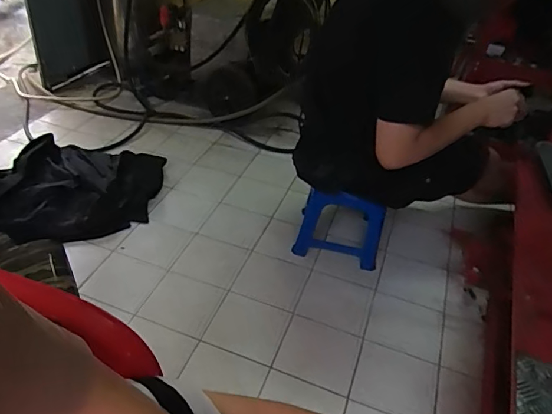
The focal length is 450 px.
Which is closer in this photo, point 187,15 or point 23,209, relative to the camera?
point 23,209

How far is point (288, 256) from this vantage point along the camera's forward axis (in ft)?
4.82

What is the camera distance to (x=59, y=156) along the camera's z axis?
1.66 metres

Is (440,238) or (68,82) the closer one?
(440,238)

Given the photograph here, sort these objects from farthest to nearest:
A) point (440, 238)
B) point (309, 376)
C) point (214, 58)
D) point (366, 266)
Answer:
point (214, 58)
point (440, 238)
point (366, 266)
point (309, 376)

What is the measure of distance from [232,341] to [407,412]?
0.46 meters

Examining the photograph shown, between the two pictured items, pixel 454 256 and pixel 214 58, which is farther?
pixel 214 58

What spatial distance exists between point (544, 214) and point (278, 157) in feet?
3.34

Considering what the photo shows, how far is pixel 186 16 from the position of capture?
2214 millimetres

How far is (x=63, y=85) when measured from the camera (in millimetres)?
2361

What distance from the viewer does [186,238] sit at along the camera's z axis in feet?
4.86

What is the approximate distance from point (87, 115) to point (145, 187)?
2.295 ft

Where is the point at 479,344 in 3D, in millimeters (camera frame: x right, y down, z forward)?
(546, 378, 1271)

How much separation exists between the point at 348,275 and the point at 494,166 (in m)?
0.69

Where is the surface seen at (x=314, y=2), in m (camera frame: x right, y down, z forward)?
(0.144, -0.830, 2.028)

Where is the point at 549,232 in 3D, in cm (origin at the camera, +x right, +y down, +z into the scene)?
(62.0, 6.6, 112.8)

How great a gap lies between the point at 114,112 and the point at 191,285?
1197mm

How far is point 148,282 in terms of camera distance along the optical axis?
1.30 metres

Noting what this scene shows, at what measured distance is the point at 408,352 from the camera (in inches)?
48.15

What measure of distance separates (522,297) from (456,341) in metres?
0.33

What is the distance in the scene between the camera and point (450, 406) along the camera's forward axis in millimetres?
1103

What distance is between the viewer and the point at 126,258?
1368 millimetres

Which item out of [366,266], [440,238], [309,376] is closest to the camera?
[309,376]
